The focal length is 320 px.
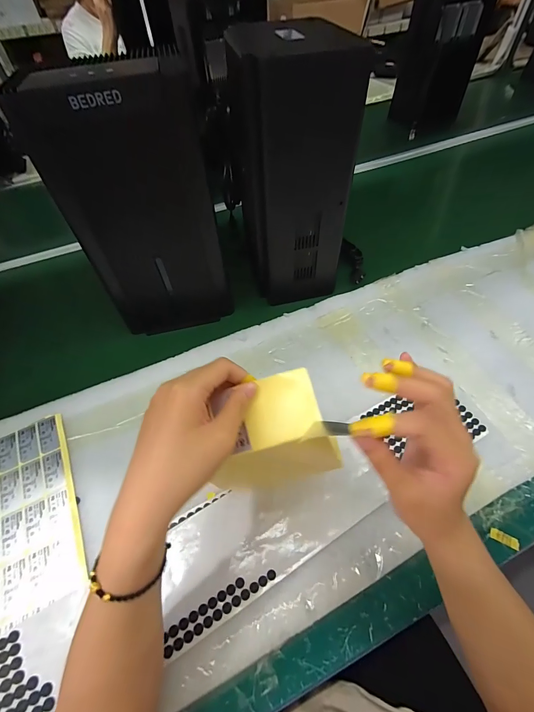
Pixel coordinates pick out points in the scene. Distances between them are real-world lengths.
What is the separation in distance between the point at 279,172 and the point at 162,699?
585 mm

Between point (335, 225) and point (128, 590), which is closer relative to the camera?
point (128, 590)

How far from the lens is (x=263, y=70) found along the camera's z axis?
343mm

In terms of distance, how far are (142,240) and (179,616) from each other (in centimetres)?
45.5

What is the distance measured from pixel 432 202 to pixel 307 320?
67.35 inches

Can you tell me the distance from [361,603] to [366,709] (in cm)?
15.8

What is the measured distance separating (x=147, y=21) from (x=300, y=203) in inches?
44.52

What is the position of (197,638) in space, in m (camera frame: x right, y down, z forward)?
(-0.070, 0.284, 0.325)

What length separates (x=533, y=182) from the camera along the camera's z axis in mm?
1446

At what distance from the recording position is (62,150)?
35.8cm

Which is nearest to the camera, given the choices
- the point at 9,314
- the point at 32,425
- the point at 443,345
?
the point at 32,425

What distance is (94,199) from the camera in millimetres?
403

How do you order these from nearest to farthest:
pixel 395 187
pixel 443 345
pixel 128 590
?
1. pixel 128 590
2. pixel 443 345
3. pixel 395 187

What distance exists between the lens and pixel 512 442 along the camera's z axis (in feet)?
1.43

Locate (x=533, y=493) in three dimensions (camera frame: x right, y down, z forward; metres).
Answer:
(0.330, 0.170, 0.401)

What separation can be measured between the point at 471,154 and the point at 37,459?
6.863 feet

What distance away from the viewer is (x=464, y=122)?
158.2 centimetres

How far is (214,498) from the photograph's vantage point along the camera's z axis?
15.80 inches

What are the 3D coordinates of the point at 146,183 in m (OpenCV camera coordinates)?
(-0.152, -0.218, 0.408)

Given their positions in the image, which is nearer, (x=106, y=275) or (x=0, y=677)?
(x=0, y=677)

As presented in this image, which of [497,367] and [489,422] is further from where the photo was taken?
[497,367]

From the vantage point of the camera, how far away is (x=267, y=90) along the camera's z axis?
0.36 m

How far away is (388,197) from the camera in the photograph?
1537 mm
